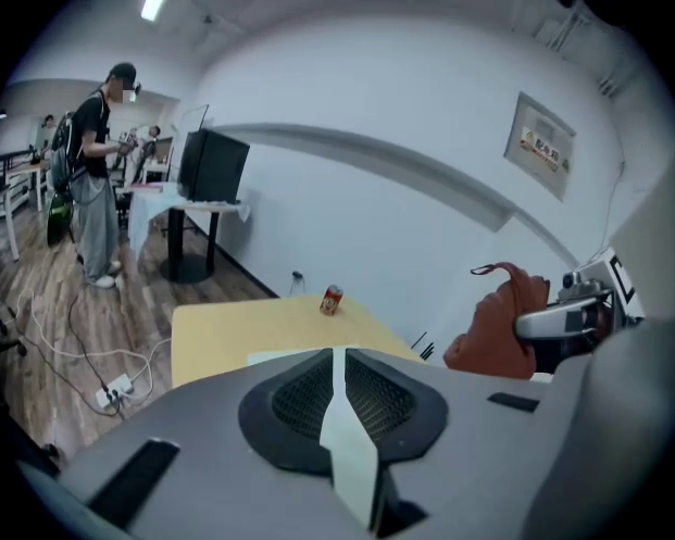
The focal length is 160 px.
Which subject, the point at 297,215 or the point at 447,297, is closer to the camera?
the point at 447,297

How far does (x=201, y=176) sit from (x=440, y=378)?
4.681 feet

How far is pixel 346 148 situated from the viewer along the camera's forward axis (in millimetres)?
1032

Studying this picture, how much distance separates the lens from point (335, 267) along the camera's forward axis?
121.4cm

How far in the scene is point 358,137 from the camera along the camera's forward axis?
876 mm

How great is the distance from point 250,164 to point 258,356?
6.237 feet

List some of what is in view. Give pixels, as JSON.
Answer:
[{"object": "cloth", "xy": [501, 323]}]

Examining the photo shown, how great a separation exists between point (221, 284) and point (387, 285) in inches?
60.18

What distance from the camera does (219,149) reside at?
0.83 meters

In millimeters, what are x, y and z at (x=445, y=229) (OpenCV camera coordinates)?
(651, -243, 876)

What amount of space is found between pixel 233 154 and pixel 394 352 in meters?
1.54

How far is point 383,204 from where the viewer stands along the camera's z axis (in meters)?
1.01

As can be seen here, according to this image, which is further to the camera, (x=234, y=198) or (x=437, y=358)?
(x=234, y=198)

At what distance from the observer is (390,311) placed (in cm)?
109.1

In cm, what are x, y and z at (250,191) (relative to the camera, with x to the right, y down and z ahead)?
(-89.3, -80.5, 147.7)

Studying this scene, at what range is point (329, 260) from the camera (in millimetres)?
1223

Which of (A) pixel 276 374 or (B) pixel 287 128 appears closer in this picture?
(A) pixel 276 374

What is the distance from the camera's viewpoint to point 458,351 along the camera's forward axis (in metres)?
0.14
